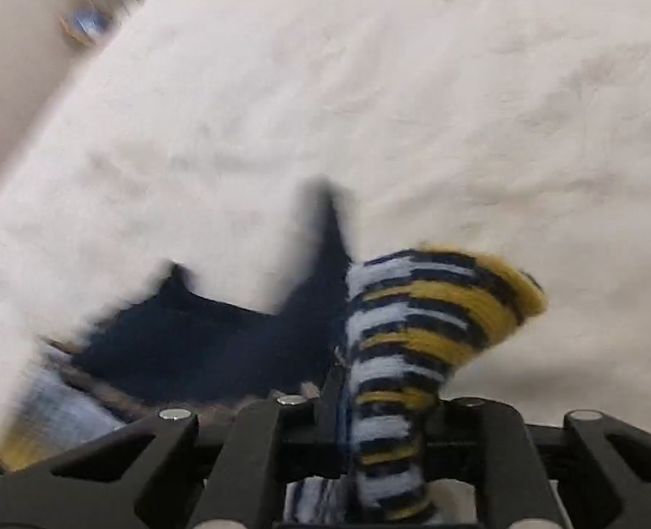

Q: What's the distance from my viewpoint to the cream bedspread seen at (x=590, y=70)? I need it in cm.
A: Its depth is about 28.0 cm.
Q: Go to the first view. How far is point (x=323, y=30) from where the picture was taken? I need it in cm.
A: 51.9 cm.
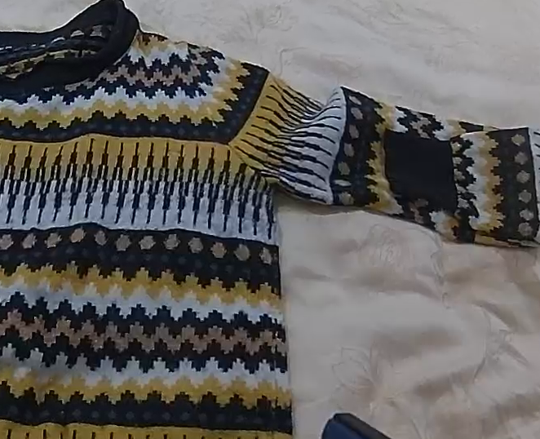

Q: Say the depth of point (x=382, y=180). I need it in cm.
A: Estimated at 51.6 cm.
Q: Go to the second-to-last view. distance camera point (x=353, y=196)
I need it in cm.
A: Point (x=353, y=196) sits about 32.4 cm away.
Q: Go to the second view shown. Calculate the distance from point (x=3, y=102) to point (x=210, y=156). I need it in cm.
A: Around 17.3 cm.
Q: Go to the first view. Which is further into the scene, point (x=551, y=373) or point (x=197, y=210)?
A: Point (x=197, y=210) is farther.
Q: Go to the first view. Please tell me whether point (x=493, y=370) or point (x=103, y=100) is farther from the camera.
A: It would be point (x=103, y=100).
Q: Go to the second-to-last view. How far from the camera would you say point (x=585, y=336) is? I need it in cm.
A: About 19.4 cm from the camera.
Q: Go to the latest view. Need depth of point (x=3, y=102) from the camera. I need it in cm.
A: Around 45.0 cm.
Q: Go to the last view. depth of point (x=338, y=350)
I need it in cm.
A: It's 41.6 cm away.
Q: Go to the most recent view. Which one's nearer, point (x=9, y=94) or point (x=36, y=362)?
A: Should be point (x=36, y=362).
